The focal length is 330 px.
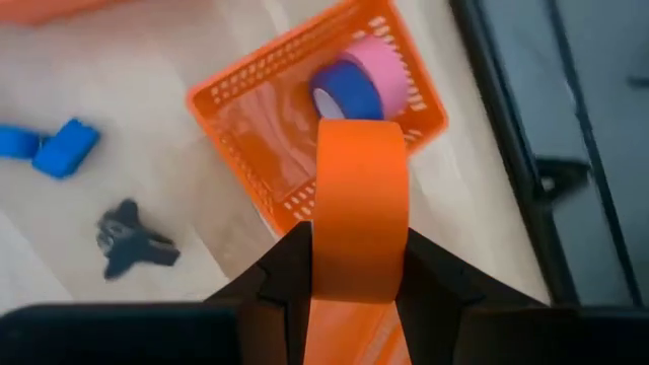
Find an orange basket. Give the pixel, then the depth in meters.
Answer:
(262, 112), 0.254 meters

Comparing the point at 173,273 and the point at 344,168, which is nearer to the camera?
the point at 344,168

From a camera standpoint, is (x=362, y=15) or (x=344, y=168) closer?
(x=344, y=168)

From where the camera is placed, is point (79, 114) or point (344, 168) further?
point (79, 114)

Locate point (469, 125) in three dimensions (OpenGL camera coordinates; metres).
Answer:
(0.143, 0.056, -0.321)

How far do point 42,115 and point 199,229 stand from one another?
12.5 cm

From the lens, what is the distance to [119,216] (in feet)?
0.75

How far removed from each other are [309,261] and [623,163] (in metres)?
1.37

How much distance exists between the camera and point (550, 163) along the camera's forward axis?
345 mm

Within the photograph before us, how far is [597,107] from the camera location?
971mm

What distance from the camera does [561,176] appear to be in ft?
1.14

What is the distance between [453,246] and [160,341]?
33.7 cm

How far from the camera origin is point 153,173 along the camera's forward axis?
0.778 ft

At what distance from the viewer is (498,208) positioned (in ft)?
1.13

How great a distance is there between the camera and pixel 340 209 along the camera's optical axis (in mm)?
83

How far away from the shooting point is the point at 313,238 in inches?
3.31

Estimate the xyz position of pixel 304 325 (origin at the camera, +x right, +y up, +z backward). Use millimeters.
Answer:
(-5, -36, -83)

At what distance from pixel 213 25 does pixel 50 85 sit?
0.11 metres
